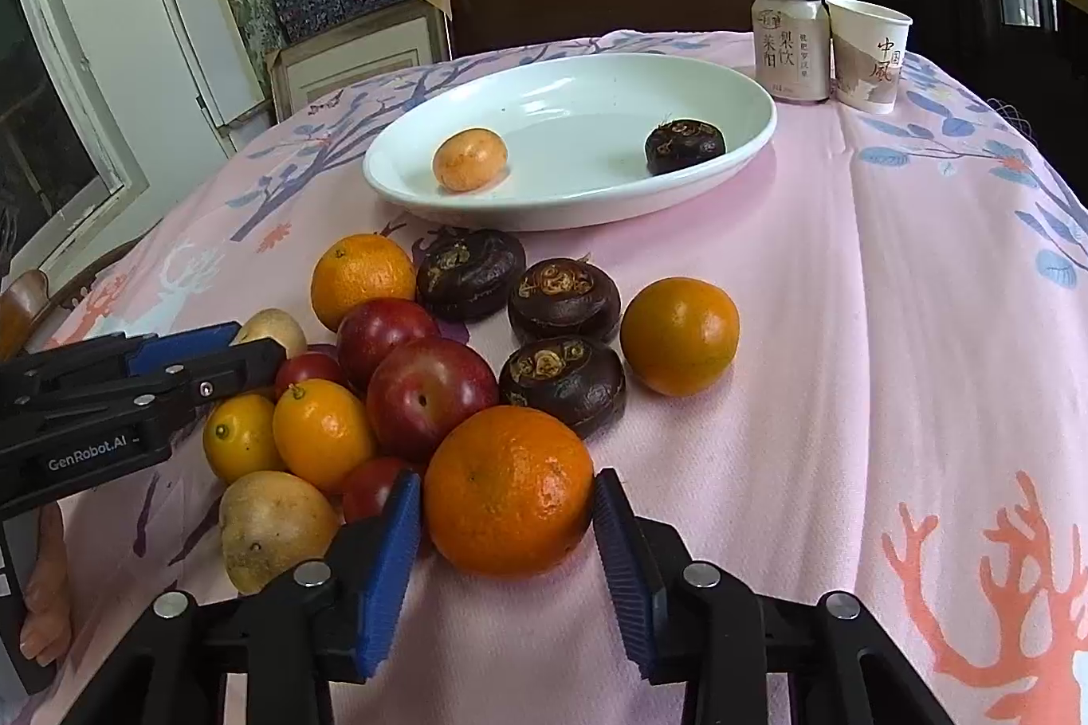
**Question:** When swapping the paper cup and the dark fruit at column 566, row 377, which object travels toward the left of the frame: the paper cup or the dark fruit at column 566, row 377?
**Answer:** the paper cup

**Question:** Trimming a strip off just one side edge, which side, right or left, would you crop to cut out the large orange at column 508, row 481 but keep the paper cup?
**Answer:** left

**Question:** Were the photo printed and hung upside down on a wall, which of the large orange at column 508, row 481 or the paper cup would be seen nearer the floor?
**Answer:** the paper cup

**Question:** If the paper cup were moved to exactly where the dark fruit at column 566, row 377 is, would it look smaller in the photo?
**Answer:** no

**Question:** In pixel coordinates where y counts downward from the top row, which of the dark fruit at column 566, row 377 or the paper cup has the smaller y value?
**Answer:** the paper cup

